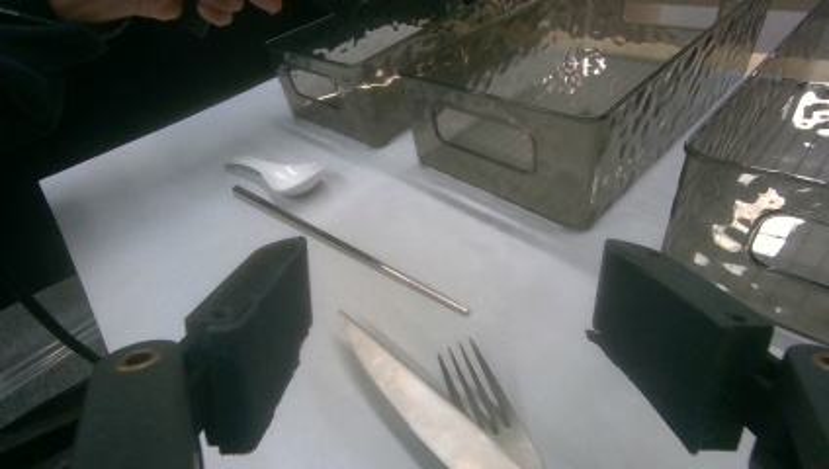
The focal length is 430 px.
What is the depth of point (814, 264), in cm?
16.7
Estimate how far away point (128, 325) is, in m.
0.266
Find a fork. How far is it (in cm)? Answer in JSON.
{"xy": [493, 415], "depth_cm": 18.5}
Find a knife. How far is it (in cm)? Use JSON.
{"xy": [450, 434], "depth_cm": 17.1}
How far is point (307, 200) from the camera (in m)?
0.336
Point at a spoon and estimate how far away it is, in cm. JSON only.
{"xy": [288, 178], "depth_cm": 34.4}
